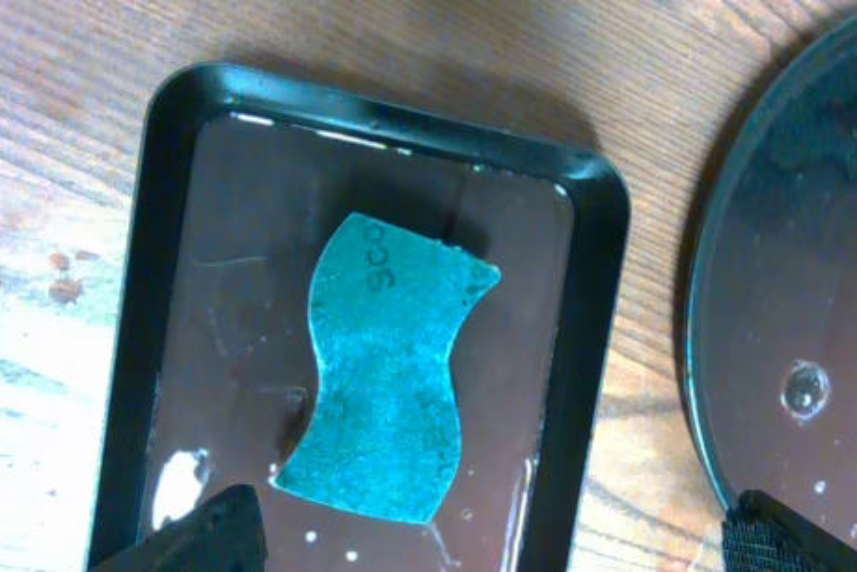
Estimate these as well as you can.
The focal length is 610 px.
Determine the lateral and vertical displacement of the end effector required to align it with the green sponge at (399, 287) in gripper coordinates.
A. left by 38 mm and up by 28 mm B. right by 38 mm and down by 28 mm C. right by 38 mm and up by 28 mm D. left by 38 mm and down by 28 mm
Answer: D
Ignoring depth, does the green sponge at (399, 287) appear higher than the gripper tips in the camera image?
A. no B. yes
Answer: B
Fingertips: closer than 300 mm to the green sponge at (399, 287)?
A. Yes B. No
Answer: A
